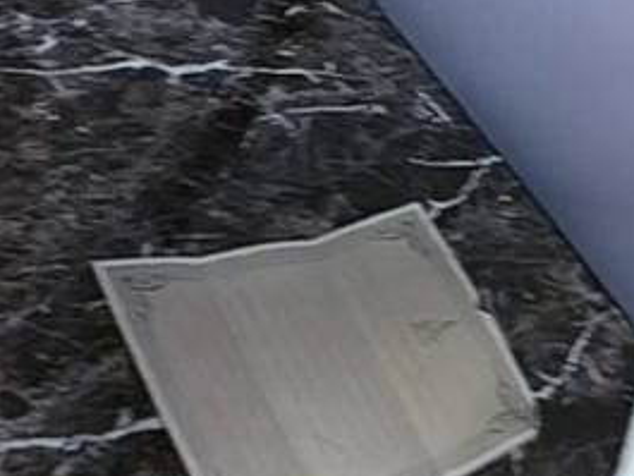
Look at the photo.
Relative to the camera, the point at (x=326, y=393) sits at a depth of 48.2 cm.
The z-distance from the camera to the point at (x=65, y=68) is 54.2 cm.
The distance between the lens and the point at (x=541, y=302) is 64.9 cm.
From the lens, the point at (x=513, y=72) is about 80.3 cm away.
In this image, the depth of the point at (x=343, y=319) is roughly 52.7 cm.
